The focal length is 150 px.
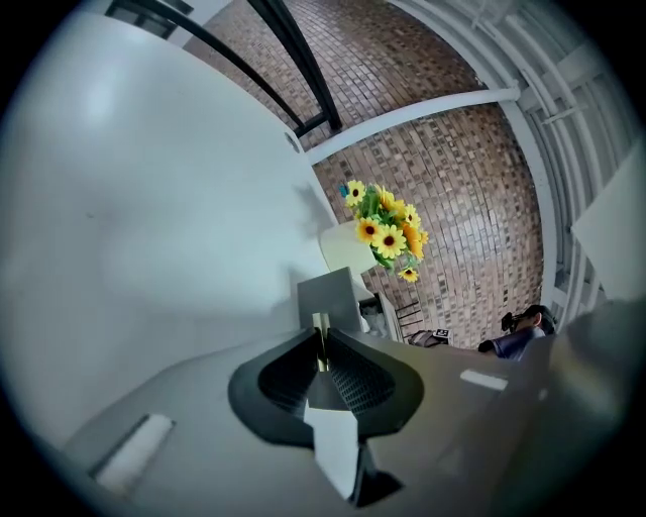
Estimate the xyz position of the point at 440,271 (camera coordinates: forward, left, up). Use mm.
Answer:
(974, -877, -113)

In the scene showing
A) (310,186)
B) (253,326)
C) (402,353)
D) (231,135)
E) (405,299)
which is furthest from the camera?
(405,299)

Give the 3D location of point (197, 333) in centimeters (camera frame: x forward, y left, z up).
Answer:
(6.5, 7.0, -4.3)

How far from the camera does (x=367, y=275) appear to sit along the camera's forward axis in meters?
1.141

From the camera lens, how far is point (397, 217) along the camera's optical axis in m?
0.203

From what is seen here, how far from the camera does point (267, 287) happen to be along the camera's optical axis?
0.128 metres

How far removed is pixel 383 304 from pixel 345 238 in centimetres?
11.7

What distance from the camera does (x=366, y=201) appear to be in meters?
0.227

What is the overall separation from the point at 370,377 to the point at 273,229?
6.15 inches

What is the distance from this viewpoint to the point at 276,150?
0.243m

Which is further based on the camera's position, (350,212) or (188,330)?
(350,212)

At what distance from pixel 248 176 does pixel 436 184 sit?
1.170 metres

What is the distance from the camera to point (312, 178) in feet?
1.242

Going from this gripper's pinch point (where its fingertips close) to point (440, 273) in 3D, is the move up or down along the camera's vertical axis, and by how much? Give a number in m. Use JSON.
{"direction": "down", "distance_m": 0.075}

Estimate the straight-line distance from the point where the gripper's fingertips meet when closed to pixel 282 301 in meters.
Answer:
0.054

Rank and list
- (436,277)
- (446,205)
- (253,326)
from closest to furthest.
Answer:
(253,326) → (446,205) → (436,277)

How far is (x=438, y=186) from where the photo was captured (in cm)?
84.4

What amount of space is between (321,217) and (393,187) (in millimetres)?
876

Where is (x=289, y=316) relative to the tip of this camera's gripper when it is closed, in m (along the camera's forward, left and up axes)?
(0.027, 0.040, -0.004)

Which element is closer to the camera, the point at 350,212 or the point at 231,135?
the point at 231,135

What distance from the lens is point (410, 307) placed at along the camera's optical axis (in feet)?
3.615

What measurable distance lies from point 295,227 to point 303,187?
13.1cm

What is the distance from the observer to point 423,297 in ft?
3.464

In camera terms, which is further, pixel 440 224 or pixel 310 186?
pixel 440 224

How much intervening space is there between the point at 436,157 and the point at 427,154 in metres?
0.068

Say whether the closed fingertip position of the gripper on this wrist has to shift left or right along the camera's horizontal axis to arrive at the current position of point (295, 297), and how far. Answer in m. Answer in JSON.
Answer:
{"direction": "left", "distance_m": 0.037}

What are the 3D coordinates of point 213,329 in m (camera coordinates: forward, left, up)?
(0.075, 0.065, -0.044)
